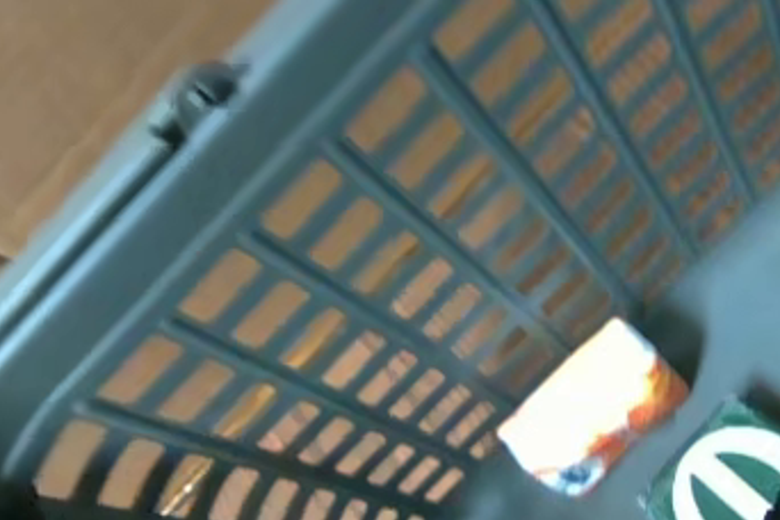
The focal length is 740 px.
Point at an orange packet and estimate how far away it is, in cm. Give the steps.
Location: (612, 388)
Opposite edges: (527, 471), (655, 350)
Apparent span = sqrt((655 - 527)**2 + (471 - 350)**2) = 176 px
Real span ~ 7.3 cm
Depth = focal length * real span / apparent span = 740 * 7.3 / 176 = 30.7 cm
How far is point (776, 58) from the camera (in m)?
0.286
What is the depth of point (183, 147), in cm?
19.2
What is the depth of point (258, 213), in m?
0.212
